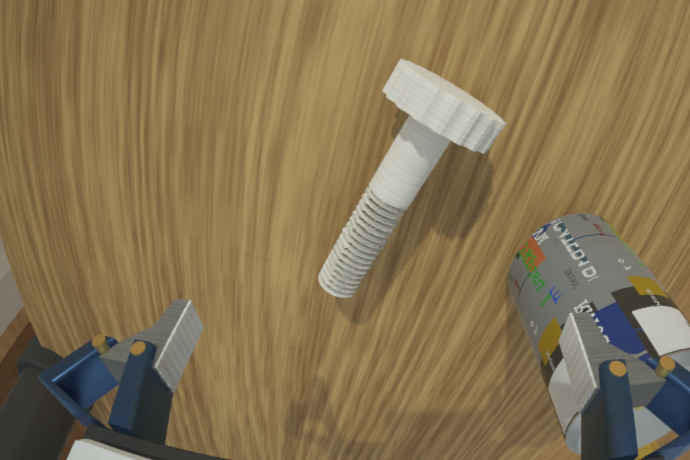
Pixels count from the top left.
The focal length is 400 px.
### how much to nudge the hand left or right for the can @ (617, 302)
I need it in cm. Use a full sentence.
For the fingers to line up with the can @ (617, 302), the hand should shift 9 centimetres to the right.

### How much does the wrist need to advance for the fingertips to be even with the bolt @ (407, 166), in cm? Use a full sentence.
In the gripper's forward direction, the gap from the tips to the bolt @ (407, 166) measures 7 centimetres.

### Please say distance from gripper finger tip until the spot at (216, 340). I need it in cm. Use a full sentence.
Measured from the fingertips, the spot at (216, 340) is 19 centimetres away.

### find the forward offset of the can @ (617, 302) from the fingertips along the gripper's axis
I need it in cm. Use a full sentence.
To be level with the can @ (617, 302), the gripper must still advance 3 centimetres.

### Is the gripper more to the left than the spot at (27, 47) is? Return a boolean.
false

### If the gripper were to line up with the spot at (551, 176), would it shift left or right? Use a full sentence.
To bring the tool in line with the spot at (551, 176), nudge it right.

